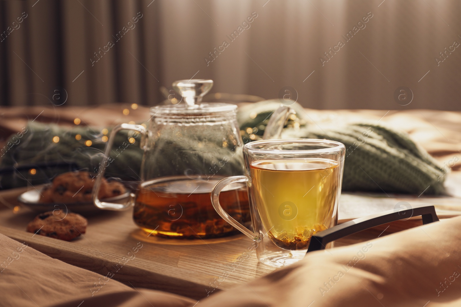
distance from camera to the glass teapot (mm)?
Roughly 576 millimeters.
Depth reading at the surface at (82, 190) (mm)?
Its depth is about 677 millimeters.
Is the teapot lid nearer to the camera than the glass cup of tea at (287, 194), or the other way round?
It's the glass cup of tea.
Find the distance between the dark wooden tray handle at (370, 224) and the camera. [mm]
It's roughly 486 millimeters from the lens.
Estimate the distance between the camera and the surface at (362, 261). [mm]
438 millimeters or so.
